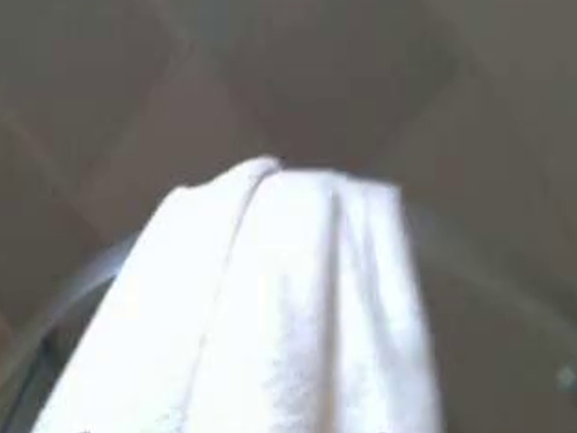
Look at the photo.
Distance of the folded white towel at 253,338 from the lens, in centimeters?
It's roughly 36.2 cm from the lens.
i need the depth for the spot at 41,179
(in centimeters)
The camera is 100.8 cm from the spot at 41,179.
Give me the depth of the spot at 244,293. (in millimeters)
Somewhere near 410 mm.
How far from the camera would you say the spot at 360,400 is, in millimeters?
354 mm, roughly.
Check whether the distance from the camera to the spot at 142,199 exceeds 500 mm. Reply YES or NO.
YES
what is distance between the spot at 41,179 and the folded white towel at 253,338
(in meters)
roughly 0.773 m
